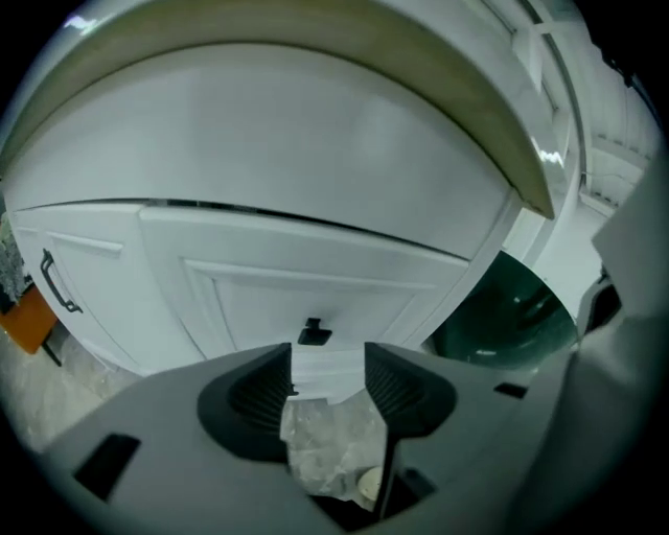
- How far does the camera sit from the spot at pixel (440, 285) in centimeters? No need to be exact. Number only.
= 16
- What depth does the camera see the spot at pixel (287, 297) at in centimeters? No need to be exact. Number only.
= 13
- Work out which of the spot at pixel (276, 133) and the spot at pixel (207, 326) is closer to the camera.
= spot at pixel (276, 133)
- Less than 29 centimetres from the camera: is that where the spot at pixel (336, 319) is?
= yep
